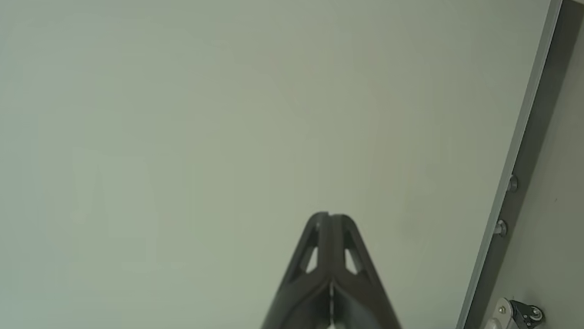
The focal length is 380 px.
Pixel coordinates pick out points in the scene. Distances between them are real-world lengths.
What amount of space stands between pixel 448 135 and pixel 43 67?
2.171 feet

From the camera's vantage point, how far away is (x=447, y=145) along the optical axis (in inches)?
26.36

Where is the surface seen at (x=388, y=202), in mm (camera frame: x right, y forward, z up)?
(188, 719, -74)

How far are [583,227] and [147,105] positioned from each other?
0.74m

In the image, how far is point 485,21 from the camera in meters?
0.58

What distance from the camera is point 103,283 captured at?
0.78 metres

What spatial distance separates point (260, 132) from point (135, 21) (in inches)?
9.64

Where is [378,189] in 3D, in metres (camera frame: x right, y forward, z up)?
(0.164, 0.707, -0.048)

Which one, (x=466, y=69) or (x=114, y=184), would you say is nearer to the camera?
(x=466, y=69)

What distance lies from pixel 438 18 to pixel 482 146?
0.24 meters

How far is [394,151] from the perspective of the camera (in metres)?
0.67

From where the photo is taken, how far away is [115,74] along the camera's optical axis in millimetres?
604

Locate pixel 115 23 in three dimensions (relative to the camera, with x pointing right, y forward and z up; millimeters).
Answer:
(-256, 577, 204)

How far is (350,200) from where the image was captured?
71.6cm

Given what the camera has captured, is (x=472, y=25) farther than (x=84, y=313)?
No

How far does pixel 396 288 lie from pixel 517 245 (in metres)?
0.28

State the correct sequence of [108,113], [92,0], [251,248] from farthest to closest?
[251,248] → [108,113] → [92,0]

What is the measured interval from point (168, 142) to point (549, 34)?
2.133ft

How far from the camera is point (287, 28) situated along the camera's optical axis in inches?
23.13

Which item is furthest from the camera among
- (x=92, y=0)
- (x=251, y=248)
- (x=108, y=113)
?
(x=251, y=248)

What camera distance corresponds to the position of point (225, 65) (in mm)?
608

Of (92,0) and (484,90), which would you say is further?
(484,90)

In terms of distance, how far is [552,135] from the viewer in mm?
664
